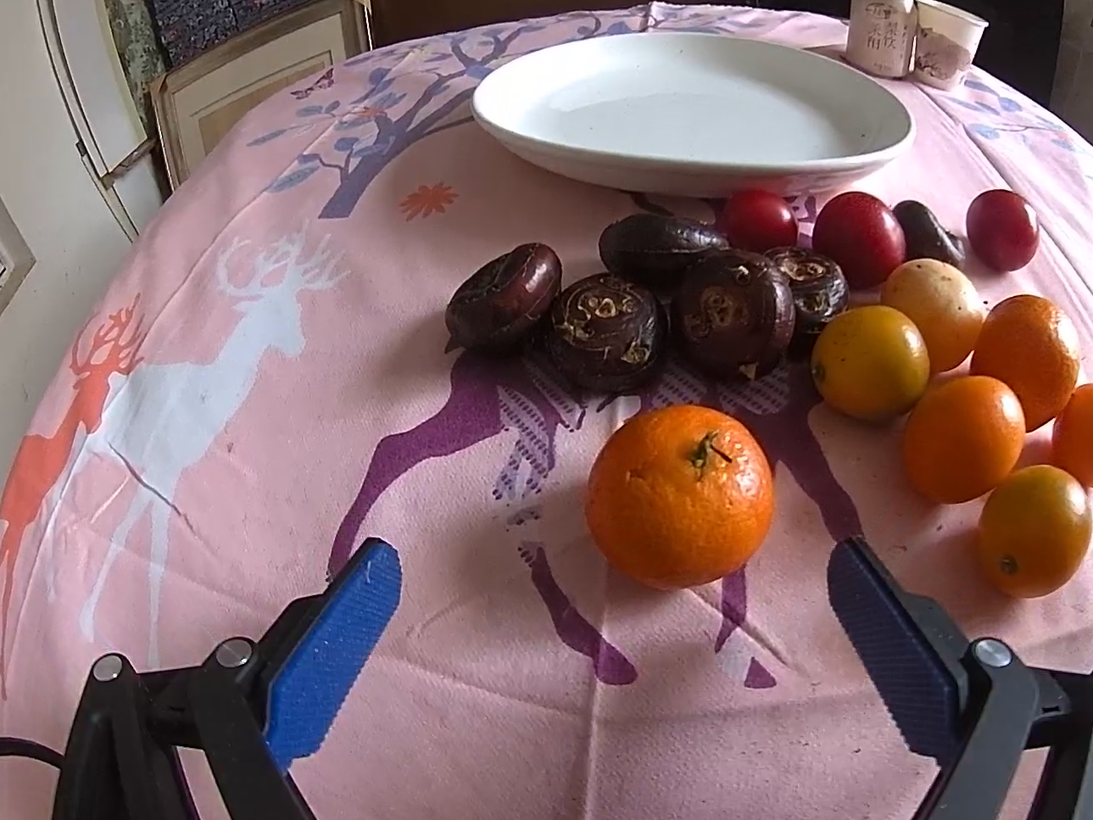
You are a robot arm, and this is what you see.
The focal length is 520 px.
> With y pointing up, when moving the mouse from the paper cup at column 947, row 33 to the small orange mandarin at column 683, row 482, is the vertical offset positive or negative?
negative
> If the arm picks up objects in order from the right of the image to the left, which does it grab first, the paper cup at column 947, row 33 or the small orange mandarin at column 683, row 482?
the paper cup
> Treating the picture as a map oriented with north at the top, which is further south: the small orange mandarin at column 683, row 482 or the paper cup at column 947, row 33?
the small orange mandarin
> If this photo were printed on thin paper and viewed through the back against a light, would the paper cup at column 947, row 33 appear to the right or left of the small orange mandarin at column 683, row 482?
left
